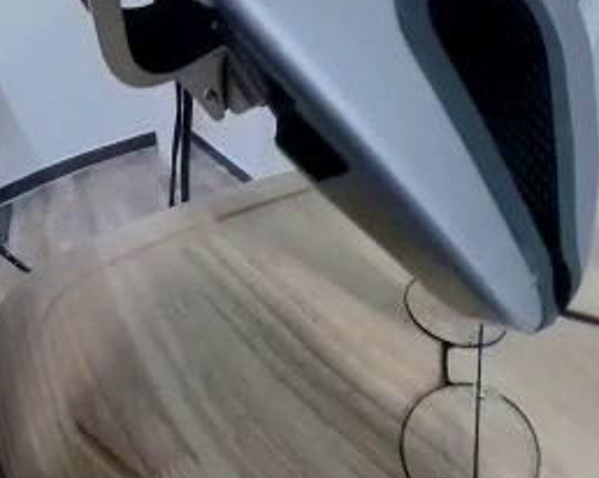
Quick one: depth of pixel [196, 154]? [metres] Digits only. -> 2.023
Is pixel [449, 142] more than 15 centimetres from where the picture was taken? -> No.
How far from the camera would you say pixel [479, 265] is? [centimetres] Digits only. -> 8.8
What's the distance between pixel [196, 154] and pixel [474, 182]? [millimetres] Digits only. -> 2072
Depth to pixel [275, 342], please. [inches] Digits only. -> 6.8
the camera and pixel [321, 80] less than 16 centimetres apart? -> Yes.
